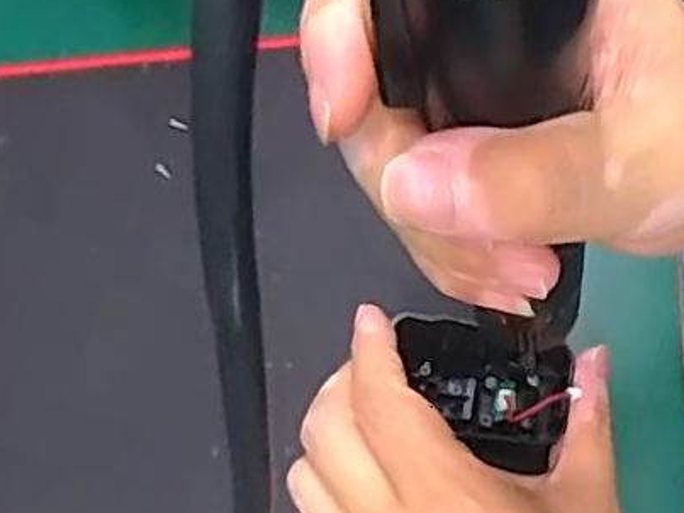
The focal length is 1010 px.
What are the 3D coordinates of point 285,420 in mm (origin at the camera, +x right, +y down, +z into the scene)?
(-21, 66, 409)

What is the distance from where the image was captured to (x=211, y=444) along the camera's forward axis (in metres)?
0.410

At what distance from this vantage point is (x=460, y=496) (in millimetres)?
319

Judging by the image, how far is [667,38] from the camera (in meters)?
0.224

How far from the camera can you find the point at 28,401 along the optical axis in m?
0.419

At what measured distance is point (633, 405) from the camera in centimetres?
50.6

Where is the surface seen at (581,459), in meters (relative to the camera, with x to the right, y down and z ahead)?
(0.085, 0.071, 0.345)

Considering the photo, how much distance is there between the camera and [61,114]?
47.5cm

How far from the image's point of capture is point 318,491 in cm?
35.6

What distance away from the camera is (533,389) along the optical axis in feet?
1.230

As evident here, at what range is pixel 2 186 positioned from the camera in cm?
46.2
